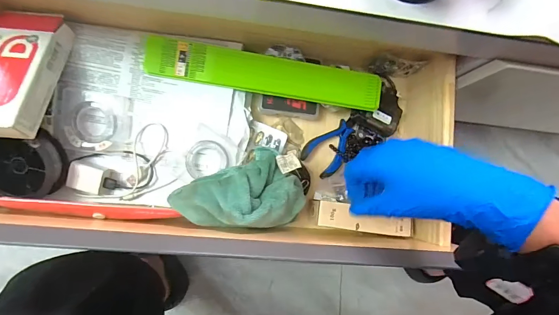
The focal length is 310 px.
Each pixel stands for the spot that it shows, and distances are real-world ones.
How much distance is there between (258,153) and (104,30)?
0.241 meters

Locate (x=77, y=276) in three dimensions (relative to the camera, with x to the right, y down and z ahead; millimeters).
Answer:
(-244, 143, 378)

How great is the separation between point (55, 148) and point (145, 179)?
4.08 inches

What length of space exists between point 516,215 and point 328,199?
0.245 metres

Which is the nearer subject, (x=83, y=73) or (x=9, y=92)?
(x=9, y=92)

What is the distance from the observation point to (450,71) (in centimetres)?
39.2

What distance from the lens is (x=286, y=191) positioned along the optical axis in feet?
1.156

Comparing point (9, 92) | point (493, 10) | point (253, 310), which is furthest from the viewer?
point (253, 310)

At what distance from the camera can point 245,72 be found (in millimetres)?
402

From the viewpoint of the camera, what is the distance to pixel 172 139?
398 mm

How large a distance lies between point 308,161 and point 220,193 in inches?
6.22

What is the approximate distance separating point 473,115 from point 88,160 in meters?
0.911

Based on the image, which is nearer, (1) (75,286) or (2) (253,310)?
(1) (75,286)

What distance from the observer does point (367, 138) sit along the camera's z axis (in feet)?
1.490

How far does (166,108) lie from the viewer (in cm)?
39.6

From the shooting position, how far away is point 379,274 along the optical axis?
0.677 metres

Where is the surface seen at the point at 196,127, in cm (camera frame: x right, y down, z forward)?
(-10.7, -3.9, 40.2)

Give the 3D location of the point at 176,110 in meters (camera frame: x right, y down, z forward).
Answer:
(-0.130, -0.059, 0.397)

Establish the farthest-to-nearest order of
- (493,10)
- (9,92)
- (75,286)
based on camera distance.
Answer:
(75,286)
(9,92)
(493,10)

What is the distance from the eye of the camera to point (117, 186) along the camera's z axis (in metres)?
0.391

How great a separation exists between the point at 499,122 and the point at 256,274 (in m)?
0.738

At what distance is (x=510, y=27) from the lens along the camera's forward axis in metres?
0.281

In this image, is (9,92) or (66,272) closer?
(9,92)
